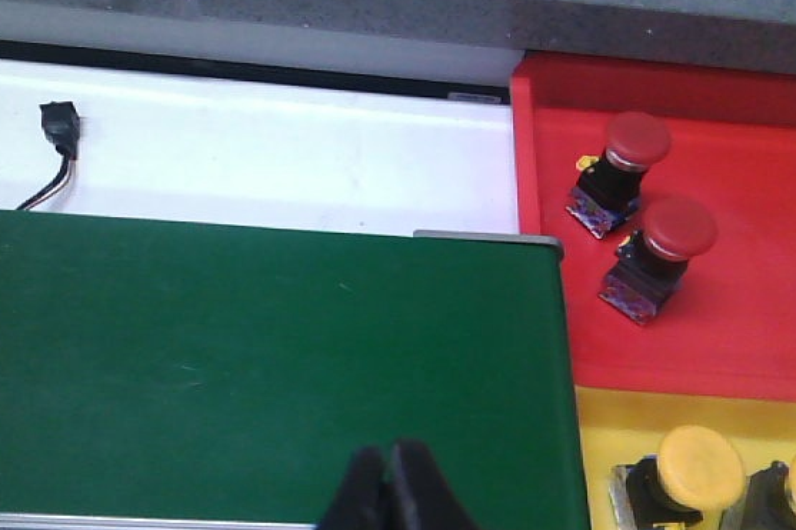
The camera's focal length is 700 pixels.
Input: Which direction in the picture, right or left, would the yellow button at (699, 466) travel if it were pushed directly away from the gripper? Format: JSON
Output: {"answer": "right"}
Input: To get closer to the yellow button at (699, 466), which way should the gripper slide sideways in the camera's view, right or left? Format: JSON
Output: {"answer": "right"}
